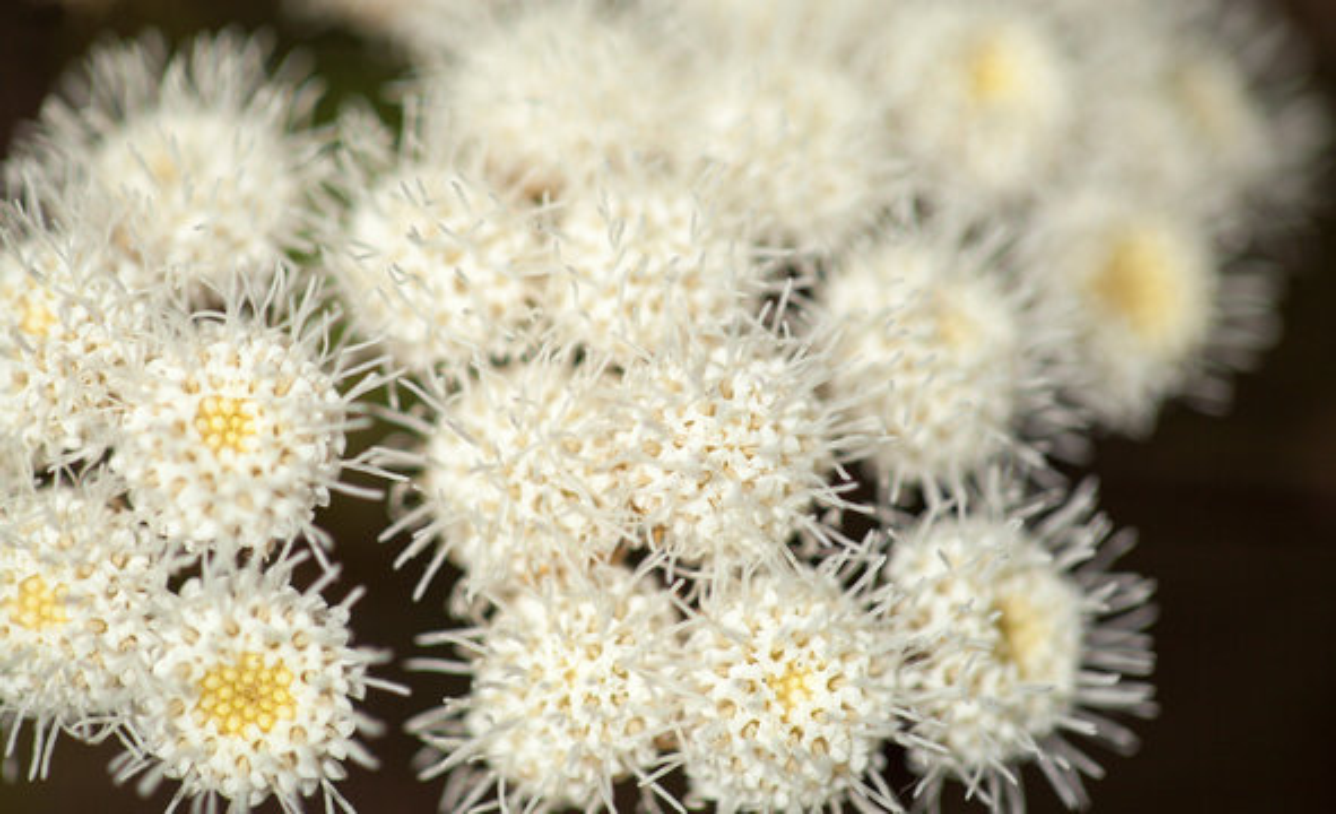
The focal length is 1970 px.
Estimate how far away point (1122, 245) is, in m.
0.081
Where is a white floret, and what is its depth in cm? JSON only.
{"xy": [184, 161], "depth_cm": 6.9}
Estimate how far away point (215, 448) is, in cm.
5.8
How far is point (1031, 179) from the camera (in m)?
0.081
